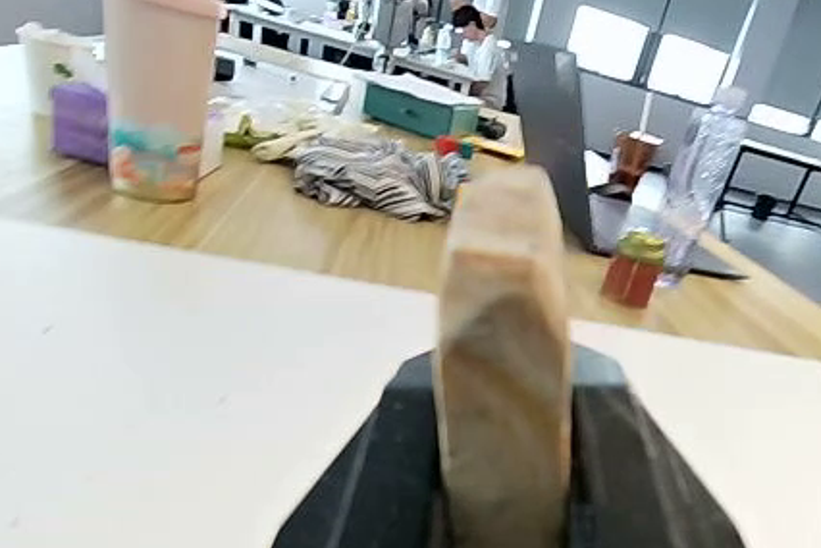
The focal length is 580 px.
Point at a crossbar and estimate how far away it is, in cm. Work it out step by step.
Pixel: (503, 369)
Opposite edges: (440, 441), (569, 441)
Apparent size = 569 - 440 = 129 px
Actual size ≈ 1.4 cm
Distance from the camera = focal length * actual size / apparent size = 580 * 1.4 / 129 = 6.3 cm
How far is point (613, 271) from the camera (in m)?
0.576
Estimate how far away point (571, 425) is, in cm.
6.7
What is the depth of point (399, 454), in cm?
6.5
